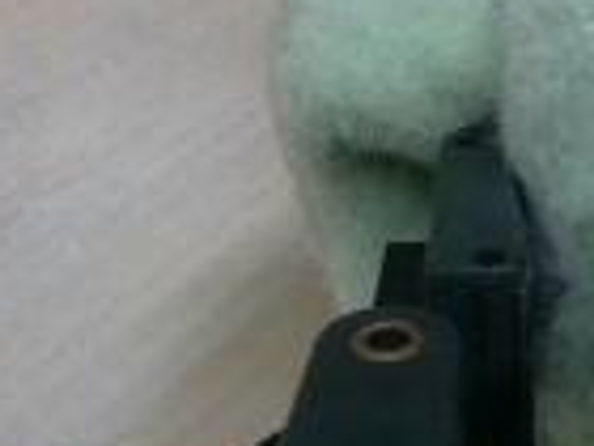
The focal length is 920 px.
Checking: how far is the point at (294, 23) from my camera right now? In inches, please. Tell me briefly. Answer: Close to 3.8 in.
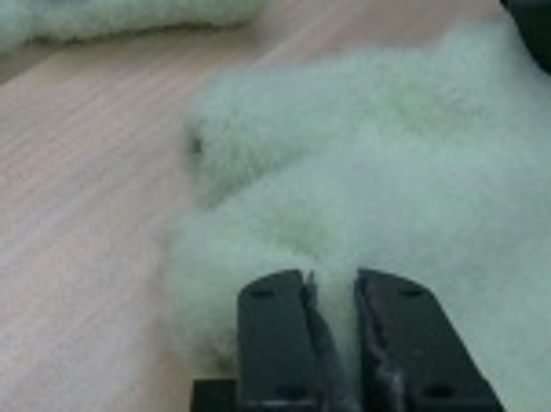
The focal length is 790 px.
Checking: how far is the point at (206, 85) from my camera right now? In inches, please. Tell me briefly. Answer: Close to 6.6 in.
